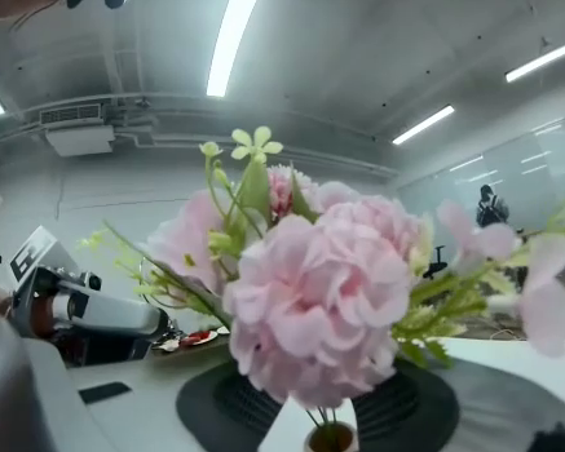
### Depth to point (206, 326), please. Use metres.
approx. 0.863 m

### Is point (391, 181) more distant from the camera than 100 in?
yep

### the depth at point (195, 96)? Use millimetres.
approx. 1979 mm

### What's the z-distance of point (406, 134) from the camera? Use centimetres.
approx. 277.6 cm

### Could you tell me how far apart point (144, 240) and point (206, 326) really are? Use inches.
approx. 85.6 in

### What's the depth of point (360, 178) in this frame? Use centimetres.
approx. 414.5 cm

